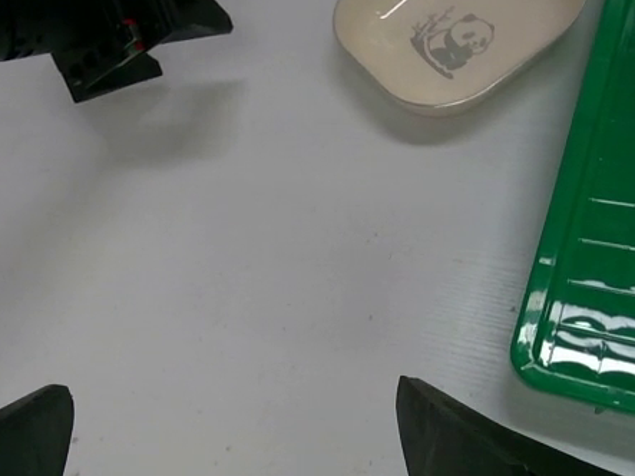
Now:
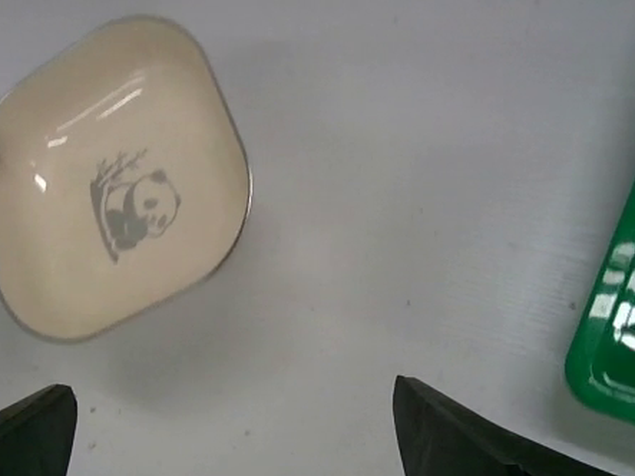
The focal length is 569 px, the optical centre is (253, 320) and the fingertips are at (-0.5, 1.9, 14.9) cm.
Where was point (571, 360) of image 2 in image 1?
[514, 350]
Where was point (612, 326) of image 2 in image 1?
[548, 321]
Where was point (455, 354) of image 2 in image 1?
[415, 359]
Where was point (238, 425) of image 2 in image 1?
[221, 439]
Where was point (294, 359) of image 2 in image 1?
[269, 375]
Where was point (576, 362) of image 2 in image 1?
[519, 350]
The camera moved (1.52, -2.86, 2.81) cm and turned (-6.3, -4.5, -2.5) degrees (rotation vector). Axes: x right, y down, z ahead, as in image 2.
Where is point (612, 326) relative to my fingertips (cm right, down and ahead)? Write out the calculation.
Match in image 1: (548, 321)
Lens distortion: small
Without the rotation = (548, 321) rotated by (6.3, 4.5, 2.5) degrees = (610, 271)
Shift in y = 271 − 326 = -55 px
Pixels from centre = 271 − 320 = -49 px
Depth = (focal length × move down − pixels from centre × move ahead) ÷ shift = (569 × (-2.86) − (-49) × 2.81) ÷ (-55) = (-1627.34 − (-137.69)) ÷ (-55) = -1489.65 ÷ (-55) = 27.1 cm
Right of the camera ≈ 17.3 cm
Down from the camera ≈ 0.3 cm
Offset = (right, down, depth) − fingertips = (17.3, 0.3, 27.1) − (-0.5, 1.9, 14.9) = (17.8, -1.6, 12.2) cm
Is that point where the fingertips would close? no
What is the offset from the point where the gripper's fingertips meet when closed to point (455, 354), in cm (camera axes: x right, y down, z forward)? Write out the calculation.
Match in image 1: (415, 359)
Lens distortion: small
Without the rotation = (415, 359) rotated by (6.3, 4.5, 2.5) degrees = (464, 305)
Shift in y = 305 − 354 = -49 px
Pixels from centre = 305 − 320 = -15 px
Depth = (focal length × move down − pixels from centre × move ahead) ÷ shift = (569 × (-2.86) − (-15) × 2.81) ÷ (-49) = (-1627.34 − (-42.15)) ÷ (-49) = -1585.19 ÷ (-49) = 32.4 cm
Right of the camera = (x − centre x) × depth ÷ focal length = (455 − 253) × 32.4 ÷ 569 = 11.5 cm
Down from the camera = (y − centre y) × depth ÷ focal length = (354 − 320) × 32.4 ÷ 569 = 1.9 cm
Offset = (right, down, depth) − fingertips = (11.5, 1.9, 32.4) − (-0.5, 1.9, 14.9) = (12.0, 0.0, 17.5) cm
Is that point where the fingertips would close? no
